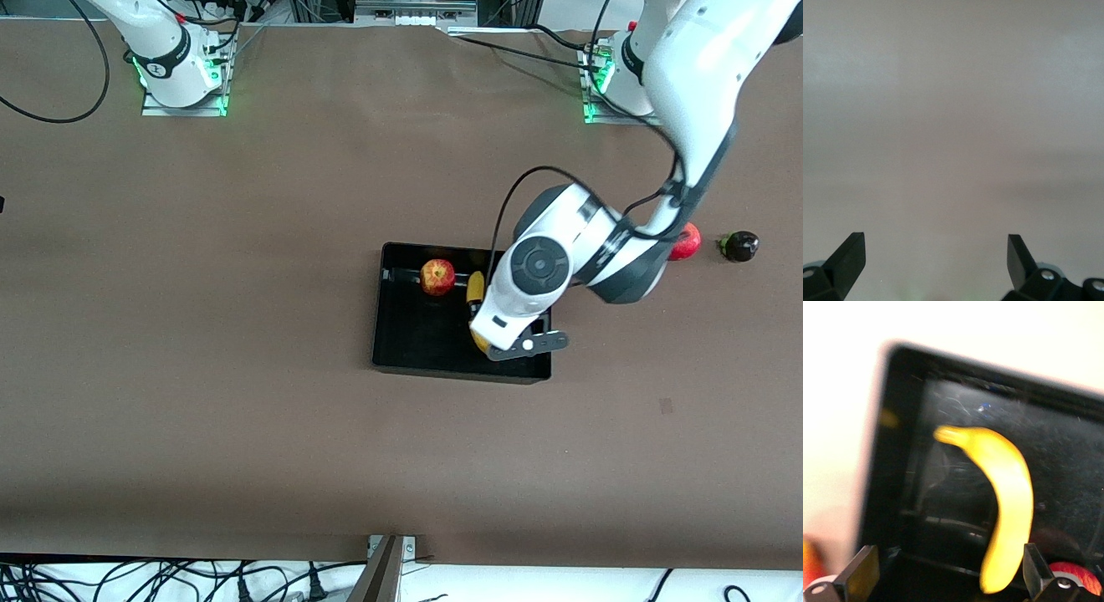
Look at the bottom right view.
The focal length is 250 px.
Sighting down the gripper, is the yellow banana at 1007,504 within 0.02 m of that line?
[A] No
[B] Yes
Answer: A
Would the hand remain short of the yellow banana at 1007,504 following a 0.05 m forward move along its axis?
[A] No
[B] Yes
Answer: B
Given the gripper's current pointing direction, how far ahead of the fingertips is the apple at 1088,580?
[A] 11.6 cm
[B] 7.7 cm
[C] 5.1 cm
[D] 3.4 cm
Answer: B
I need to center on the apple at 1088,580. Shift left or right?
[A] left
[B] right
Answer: B
